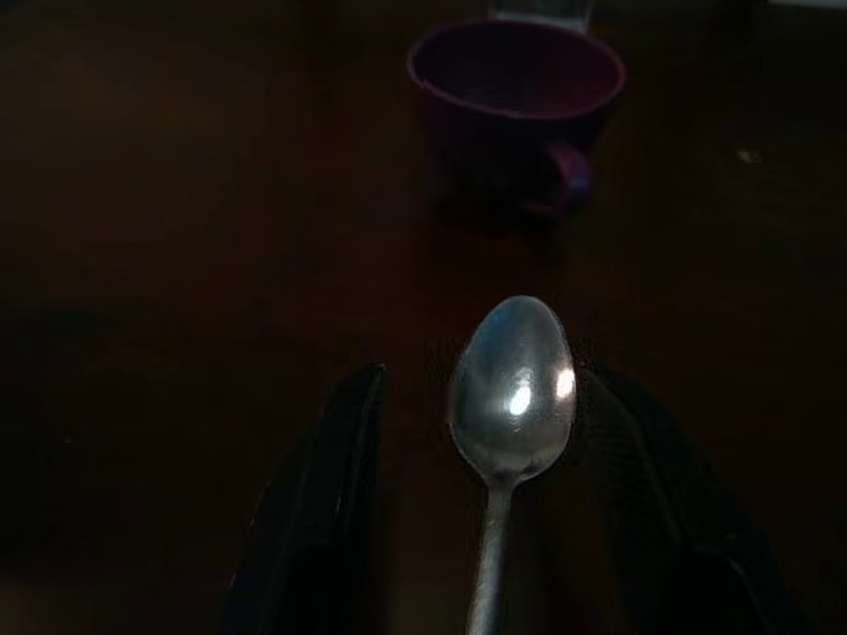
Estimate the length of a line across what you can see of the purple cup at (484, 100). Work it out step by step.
True span: about 8.4 cm
Edge pixels: (411, 78), (597, 135)
Apparent span = sqrt((597 - 411)^2 + (135 - 78)^2) = 195 px
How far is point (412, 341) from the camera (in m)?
0.215
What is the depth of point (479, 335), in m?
0.169
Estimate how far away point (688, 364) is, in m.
0.210
